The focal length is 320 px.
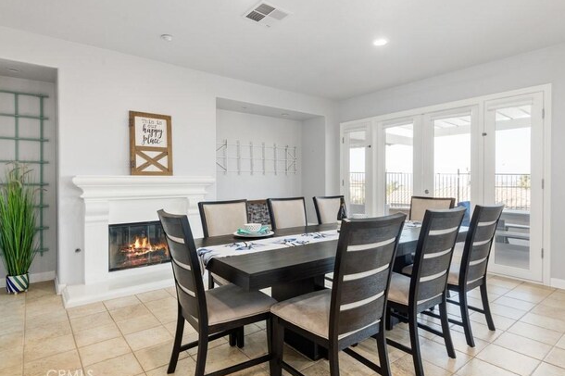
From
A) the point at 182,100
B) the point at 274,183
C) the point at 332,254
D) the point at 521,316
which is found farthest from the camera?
the point at 274,183

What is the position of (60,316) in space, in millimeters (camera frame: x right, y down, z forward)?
(-1987, 1149, 2876)

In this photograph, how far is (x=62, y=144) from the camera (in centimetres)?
337

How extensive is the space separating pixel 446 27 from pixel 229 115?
3388 mm

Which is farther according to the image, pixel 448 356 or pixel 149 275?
pixel 149 275

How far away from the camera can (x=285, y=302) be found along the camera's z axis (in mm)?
1896

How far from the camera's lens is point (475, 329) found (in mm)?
2616

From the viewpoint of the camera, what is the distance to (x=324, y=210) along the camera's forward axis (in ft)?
11.9

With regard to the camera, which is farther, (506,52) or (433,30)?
(506,52)

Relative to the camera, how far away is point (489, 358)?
2.18 meters

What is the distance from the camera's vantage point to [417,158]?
4.86 meters

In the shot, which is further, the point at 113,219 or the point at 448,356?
the point at 113,219

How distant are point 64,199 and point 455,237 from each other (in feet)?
12.1

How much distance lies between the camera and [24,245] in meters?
3.44

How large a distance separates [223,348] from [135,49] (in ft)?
10.7

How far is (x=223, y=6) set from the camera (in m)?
2.74

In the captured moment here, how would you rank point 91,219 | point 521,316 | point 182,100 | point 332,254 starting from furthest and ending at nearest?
point 182,100, point 91,219, point 521,316, point 332,254

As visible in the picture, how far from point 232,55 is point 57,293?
328 cm

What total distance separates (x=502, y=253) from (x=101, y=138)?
5016mm

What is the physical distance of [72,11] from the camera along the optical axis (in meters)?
2.80

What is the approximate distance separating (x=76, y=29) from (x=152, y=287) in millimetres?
2760

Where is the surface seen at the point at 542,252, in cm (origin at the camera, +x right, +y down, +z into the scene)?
(298, 74, 373)

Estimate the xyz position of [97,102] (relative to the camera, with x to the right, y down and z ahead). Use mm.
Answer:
(-2059, -955, 3569)
